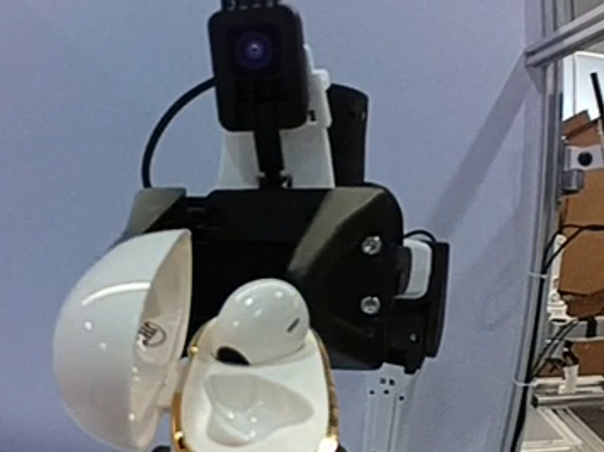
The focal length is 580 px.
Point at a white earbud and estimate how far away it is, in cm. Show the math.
Pixel: (262, 323)
Opposite edges: (200, 342), (305, 307)
Apparent size = sqrt((305 - 200)**2 + (342 - 307)**2) = 111 px
Physical size ~ 1.7 cm
Distance = focal length * physical size / apparent size = 580 * 1.7 / 111 = 8.9 cm
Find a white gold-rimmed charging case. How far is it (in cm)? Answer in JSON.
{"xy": [252, 427], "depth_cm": 6.9}
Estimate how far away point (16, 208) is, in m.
0.941
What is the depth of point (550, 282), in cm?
82.5
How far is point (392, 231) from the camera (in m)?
0.204
